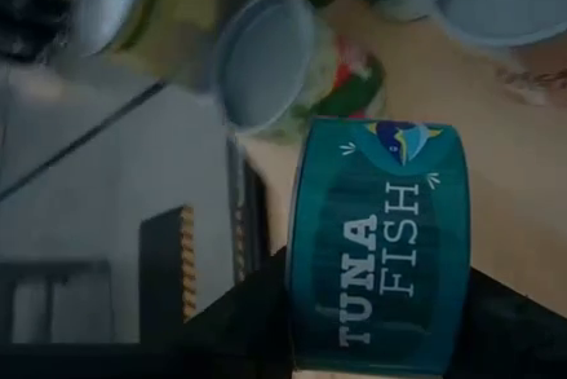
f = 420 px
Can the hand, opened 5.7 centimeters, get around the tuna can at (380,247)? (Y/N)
Y
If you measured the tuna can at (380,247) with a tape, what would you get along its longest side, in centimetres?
about 5.4 centimeters
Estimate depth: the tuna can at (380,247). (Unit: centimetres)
about 7.6 centimeters
